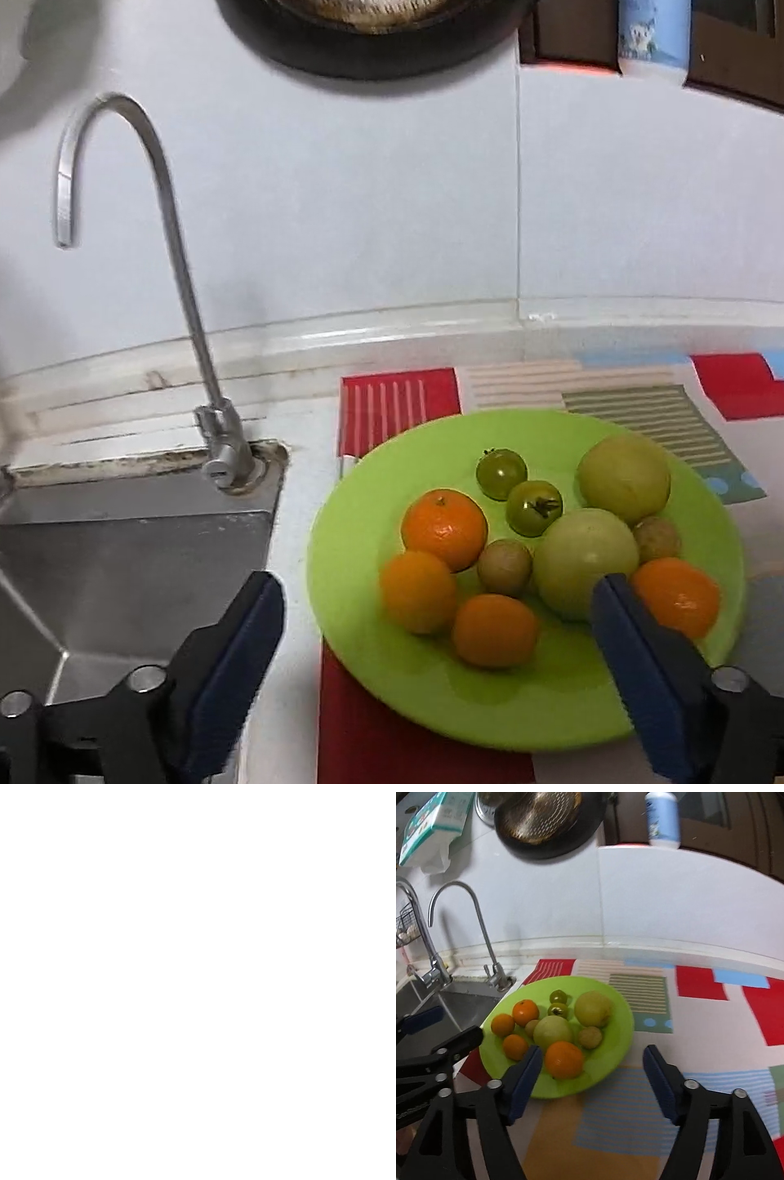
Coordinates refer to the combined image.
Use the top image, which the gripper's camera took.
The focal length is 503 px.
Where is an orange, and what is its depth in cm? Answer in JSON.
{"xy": [416, 590], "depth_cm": 19.5}
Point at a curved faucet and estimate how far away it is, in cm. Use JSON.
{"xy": [185, 284], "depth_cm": 25.1}
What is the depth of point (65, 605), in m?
0.253
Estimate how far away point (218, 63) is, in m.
0.242
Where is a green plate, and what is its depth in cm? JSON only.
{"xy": [525, 719], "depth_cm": 16.6}
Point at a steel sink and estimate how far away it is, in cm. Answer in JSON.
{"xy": [34, 588], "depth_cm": 26.0}
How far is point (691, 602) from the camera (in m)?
0.167
